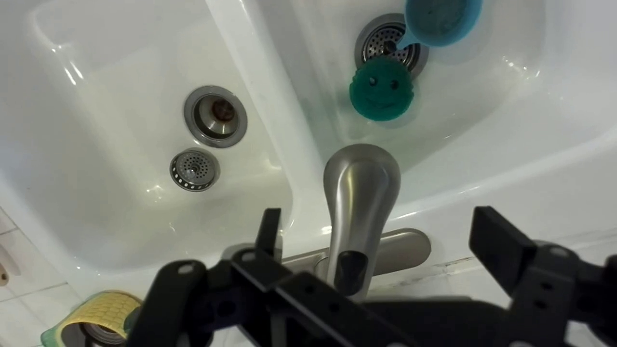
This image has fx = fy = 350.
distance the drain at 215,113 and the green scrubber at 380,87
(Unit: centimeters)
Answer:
~29.0 cm
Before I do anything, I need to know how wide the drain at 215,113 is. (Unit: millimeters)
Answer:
Probably around 111 mm.
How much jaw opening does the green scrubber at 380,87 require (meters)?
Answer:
Somewhere near 0.097 m.
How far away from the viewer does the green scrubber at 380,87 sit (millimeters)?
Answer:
That's 547 mm.
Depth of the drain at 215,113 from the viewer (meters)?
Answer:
Looks like 0.628 m.
